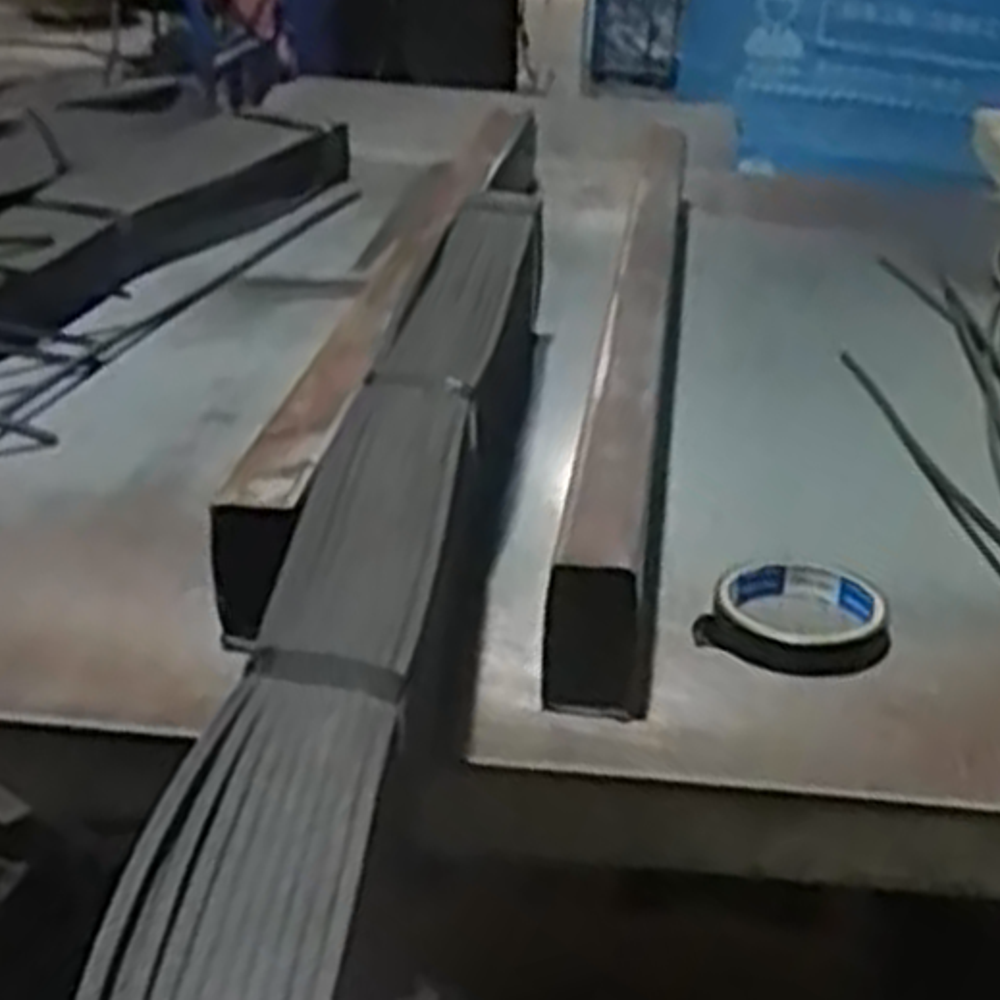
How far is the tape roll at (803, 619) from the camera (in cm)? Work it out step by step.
Edges: (694, 621), (890, 645)
Actual span ≈ 10.2 cm
Apparent span = √((890 - 694)² + (645 - 621)²) = 197 px
Focal length ≈ 1520 px
Distance from the camera = focal length × actual span / apparent span = 1520 × 10.2 / 197 = 78.7 cm
